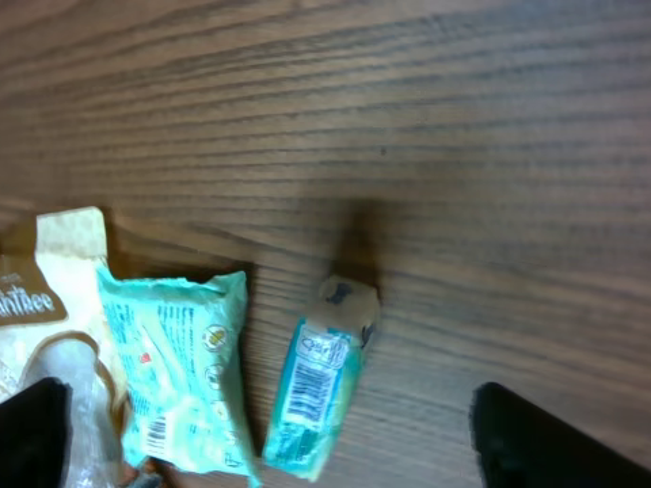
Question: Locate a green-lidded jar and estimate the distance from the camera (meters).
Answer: Not visible.

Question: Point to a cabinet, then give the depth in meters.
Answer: Not in this picture.

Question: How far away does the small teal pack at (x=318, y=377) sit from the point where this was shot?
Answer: Approximately 0.165 m.

